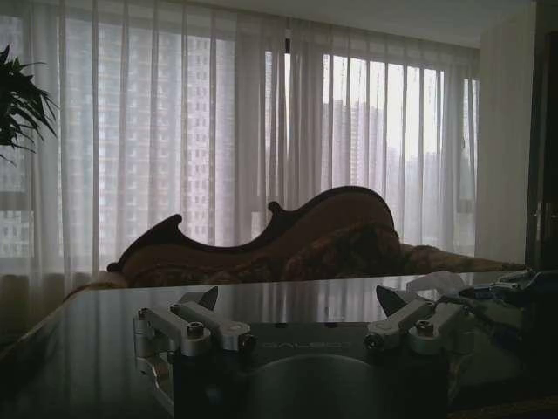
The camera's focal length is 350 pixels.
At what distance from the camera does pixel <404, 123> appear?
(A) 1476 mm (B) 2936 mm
(B) 2936 mm
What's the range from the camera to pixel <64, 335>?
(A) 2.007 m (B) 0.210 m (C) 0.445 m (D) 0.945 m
(C) 0.445 m
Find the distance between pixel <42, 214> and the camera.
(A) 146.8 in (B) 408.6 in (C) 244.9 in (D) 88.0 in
(D) 88.0 in
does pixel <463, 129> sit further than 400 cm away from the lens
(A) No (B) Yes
(A) No
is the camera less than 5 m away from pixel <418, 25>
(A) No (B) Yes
(B) Yes
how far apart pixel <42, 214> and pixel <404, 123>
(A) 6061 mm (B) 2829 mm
(B) 2829 mm
